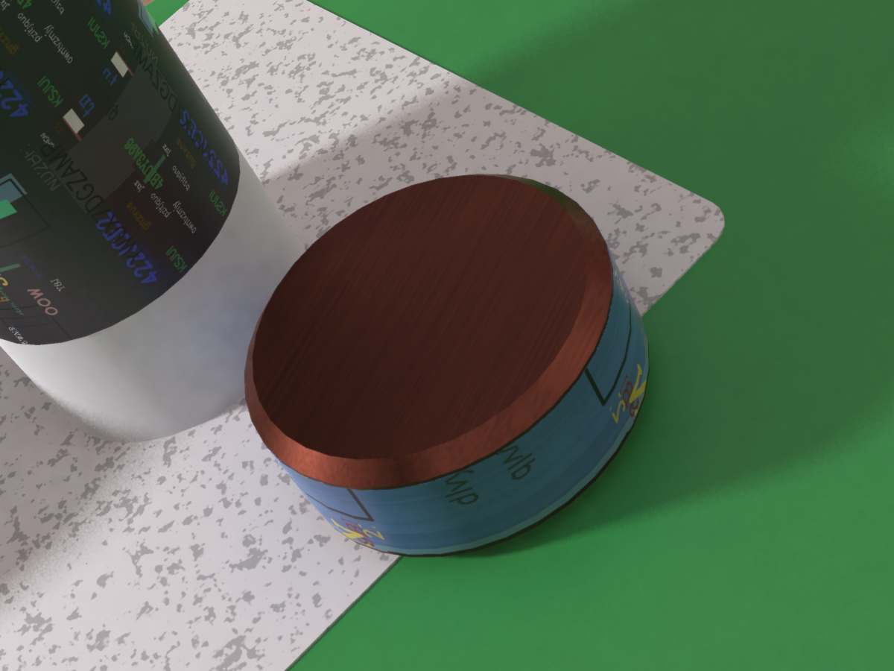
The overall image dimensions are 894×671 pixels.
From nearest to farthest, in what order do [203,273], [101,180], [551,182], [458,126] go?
[101,180], [203,273], [551,182], [458,126]

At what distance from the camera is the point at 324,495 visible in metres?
0.349

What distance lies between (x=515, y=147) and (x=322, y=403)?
112mm

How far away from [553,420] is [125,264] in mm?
107

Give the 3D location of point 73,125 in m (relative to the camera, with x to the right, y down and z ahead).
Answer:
(-0.078, -0.044, 0.352)

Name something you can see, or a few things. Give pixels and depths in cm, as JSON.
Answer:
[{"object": "can", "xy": [449, 364], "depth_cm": 34.4}]

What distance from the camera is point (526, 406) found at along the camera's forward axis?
1.086 ft

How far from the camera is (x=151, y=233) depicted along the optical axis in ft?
1.232

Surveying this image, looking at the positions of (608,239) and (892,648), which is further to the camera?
(608,239)

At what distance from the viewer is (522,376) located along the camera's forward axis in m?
0.334

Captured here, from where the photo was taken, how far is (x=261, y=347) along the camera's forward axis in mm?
368

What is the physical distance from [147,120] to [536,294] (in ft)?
0.310

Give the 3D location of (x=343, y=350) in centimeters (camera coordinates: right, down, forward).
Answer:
(-2.2, 0.3, 35.8)

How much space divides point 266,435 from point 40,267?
0.210ft

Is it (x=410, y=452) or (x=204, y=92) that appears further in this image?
(x=204, y=92)

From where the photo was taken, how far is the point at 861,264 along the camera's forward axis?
1.200ft

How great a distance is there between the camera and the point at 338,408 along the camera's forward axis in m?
0.348

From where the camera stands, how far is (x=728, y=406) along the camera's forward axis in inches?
13.99
